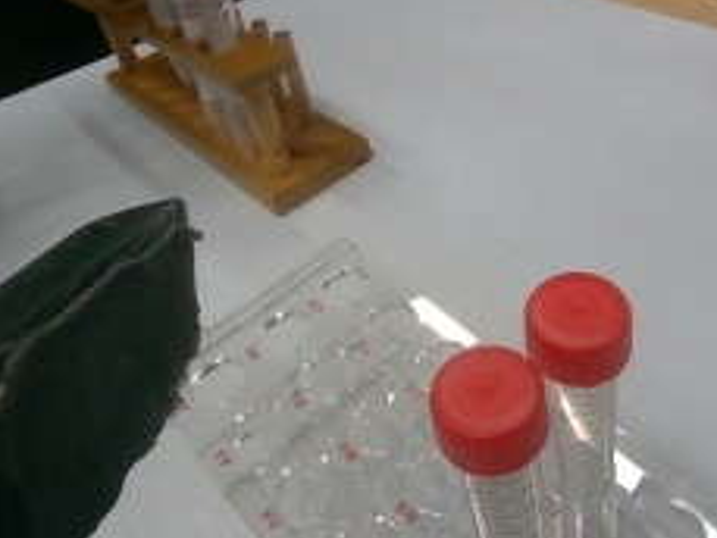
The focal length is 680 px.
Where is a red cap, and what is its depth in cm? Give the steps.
Pixel: (486, 395)
Opposite edges: (488, 348), (488, 473)
Size in the image = 473 - 348 = 125 px
Actual size ≈ 2.1 cm
Distance = focal length * actual size / size in the image = 680 * 2.1 / 125 = 11.4 cm
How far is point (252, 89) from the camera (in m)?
0.329
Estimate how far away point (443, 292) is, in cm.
31.2
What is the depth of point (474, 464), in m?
0.117
